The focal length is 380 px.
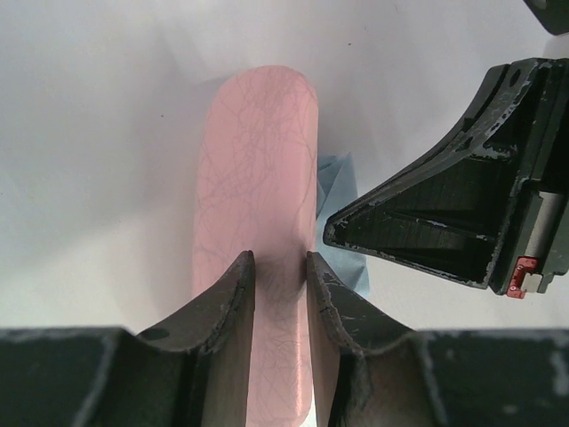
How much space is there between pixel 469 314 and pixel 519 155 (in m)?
0.18

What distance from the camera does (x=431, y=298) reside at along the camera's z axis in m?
0.28

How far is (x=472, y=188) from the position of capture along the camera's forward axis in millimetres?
173

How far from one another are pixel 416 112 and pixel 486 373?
0.897ft

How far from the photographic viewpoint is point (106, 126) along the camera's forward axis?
0.19 metres

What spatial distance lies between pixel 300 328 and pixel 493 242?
0.309ft

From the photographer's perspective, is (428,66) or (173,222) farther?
(428,66)

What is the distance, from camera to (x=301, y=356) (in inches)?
5.70

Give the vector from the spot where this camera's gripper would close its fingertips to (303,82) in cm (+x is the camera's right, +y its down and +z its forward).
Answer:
(0.9, -7.0, 0.2)

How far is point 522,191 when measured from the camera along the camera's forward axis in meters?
0.16

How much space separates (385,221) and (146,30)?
0.16 metres

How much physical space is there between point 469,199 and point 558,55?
7.9 centimetres

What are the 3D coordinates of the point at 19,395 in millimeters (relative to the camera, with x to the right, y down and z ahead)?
(-21, 15, 30)

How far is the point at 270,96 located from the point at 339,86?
11.5 centimetres

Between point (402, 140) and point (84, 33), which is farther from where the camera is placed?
point (402, 140)

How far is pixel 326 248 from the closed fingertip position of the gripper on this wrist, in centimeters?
9.0

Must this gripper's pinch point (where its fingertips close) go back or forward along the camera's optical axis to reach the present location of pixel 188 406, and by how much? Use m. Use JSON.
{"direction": "back", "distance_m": 0.094}

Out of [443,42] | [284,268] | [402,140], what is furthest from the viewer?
[443,42]

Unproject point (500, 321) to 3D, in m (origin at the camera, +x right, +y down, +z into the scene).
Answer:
(0.179, 0.089, 0.312)

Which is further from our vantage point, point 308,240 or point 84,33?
point 84,33

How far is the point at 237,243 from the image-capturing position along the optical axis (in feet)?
0.48

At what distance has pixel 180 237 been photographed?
0.669ft

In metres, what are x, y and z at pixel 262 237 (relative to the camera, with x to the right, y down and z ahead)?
(-0.008, 0.009, 0.145)

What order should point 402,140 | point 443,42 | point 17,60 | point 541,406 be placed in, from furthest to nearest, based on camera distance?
1. point 443,42
2. point 402,140
3. point 17,60
4. point 541,406

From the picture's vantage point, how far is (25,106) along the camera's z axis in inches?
6.89

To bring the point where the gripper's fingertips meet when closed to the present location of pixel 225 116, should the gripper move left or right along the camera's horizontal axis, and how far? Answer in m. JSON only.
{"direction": "left", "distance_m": 0.022}

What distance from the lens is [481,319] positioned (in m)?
0.30
